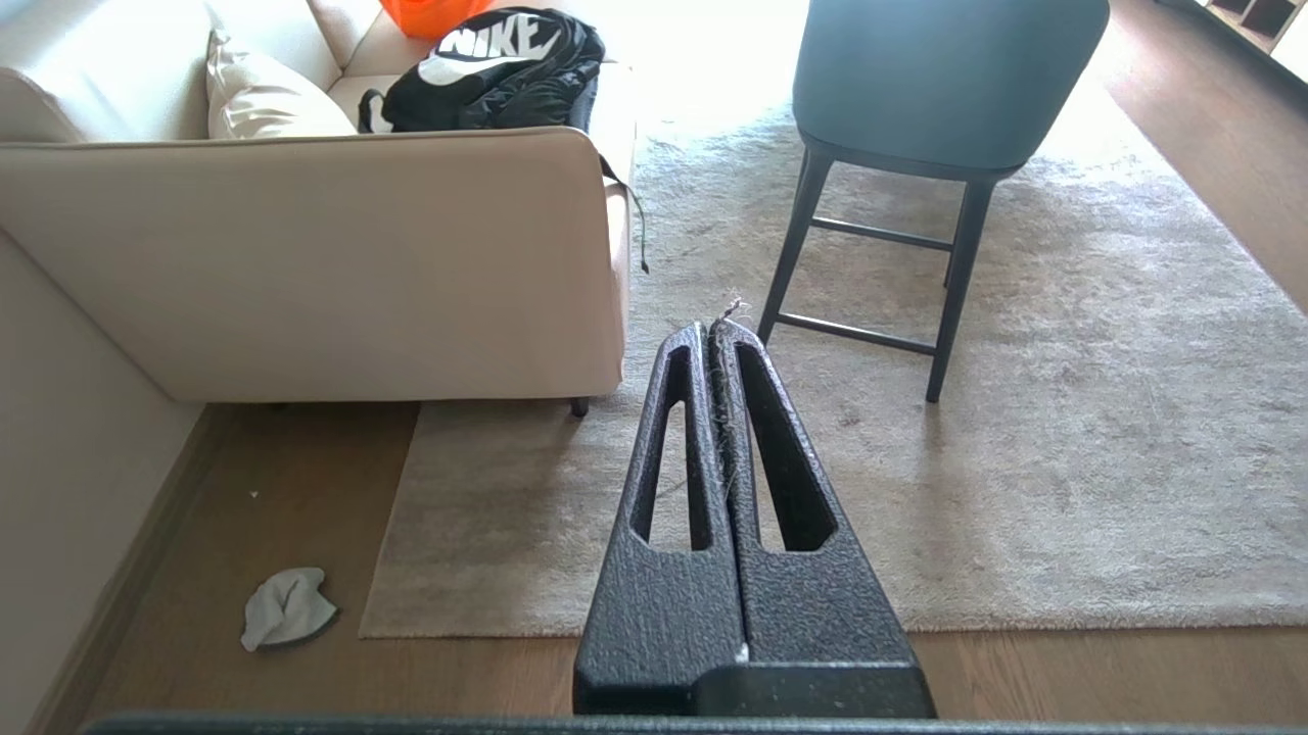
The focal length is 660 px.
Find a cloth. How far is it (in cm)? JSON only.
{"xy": [288, 608], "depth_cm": 108.0}
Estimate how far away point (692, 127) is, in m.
2.036
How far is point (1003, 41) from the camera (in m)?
0.838
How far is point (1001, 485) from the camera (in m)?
1.226
